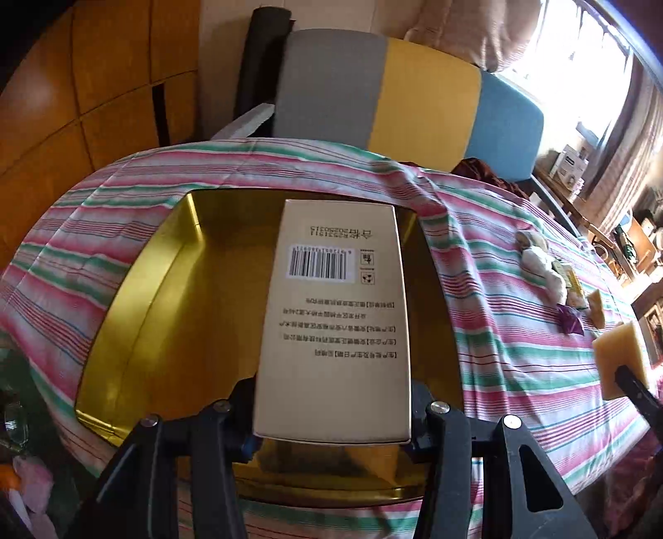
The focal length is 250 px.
If this photo were mirrored side-to-side, on which side of centre would the gold tin tray @ (x=180, y=332) be: right or left?
(A) left
(B) right

B

Pulling the gold tin tray @ (x=180, y=332) toward the side edge of the photo it's closest to: left or right?
(A) left
(B) right

A

